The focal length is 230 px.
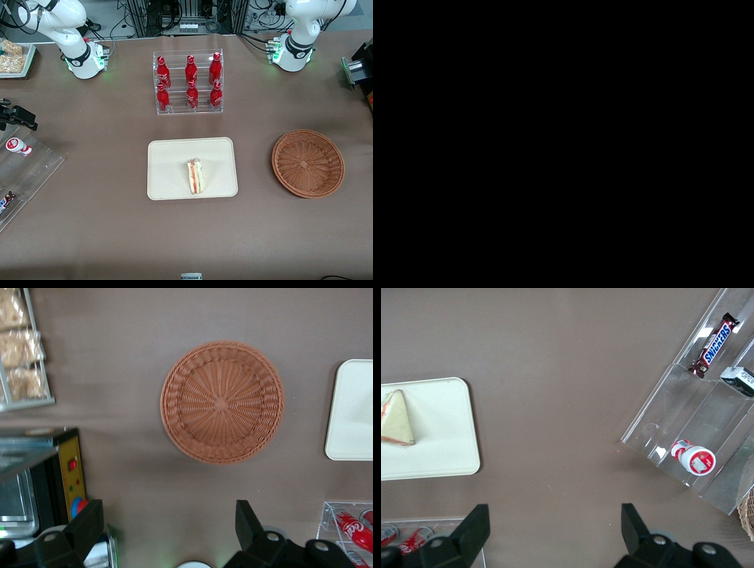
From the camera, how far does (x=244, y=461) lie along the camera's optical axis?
2.050 feet

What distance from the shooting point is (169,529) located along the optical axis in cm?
66.6

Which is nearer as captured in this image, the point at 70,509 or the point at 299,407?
the point at 70,509

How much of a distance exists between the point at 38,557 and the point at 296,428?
62.6 cm

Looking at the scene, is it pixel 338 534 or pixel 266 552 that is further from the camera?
pixel 338 534

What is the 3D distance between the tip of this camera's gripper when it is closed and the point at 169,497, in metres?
0.502

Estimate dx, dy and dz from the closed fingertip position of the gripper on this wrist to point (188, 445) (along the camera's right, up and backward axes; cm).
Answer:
(1.3, 1.6, -41.9)

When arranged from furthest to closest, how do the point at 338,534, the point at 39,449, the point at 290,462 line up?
the point at 338,534 → the point at 290,462 → the point at 39,449

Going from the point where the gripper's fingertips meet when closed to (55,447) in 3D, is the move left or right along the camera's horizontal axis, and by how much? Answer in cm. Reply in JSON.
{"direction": "left", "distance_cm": 28.3}

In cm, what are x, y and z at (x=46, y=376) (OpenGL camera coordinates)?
(-36.2, 13.9, -57.3)

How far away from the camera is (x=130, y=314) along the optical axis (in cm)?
54.6

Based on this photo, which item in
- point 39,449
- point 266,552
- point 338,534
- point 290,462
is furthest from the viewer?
point 338,534

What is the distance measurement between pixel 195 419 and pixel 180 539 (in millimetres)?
364

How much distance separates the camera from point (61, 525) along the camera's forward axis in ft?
1.722

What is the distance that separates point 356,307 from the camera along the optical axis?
54.7 centimetres

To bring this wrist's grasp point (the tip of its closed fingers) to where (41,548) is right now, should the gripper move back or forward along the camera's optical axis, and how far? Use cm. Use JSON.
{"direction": "back", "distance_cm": 6.6}

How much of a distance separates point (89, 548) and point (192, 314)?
551 millimetres

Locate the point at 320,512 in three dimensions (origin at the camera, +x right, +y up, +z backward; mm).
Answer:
(389, -240, -658)

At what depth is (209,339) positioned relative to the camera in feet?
1.834

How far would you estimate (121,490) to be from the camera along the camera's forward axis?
0.640 metres

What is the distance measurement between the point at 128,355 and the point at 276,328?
372 mm

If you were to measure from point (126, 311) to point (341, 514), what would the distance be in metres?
0.787

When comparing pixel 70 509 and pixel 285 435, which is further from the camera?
pixel 285 435

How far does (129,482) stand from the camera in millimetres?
635

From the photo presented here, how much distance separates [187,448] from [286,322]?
395 mm

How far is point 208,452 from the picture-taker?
23.11 inches

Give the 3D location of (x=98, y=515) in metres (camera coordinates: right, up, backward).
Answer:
(-0.057, -0.054, -0.142)
